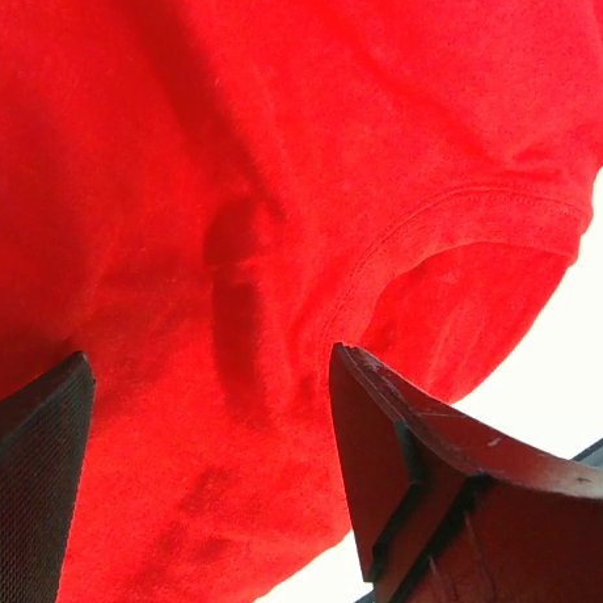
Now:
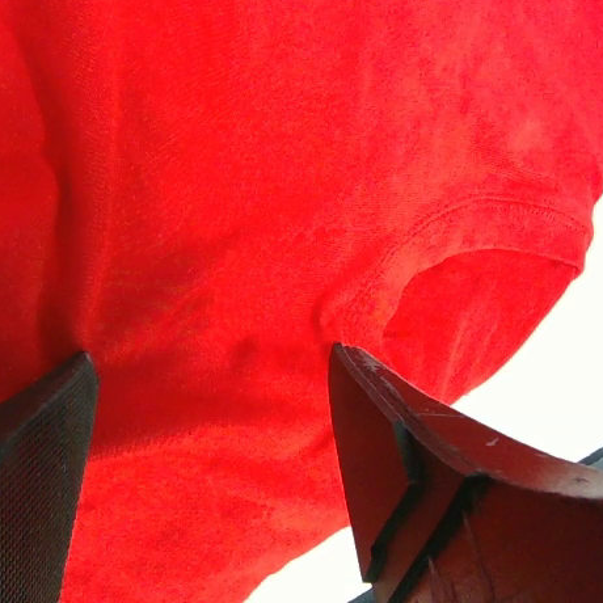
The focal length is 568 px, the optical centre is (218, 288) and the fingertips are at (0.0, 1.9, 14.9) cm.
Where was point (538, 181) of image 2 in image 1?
[524, 167]
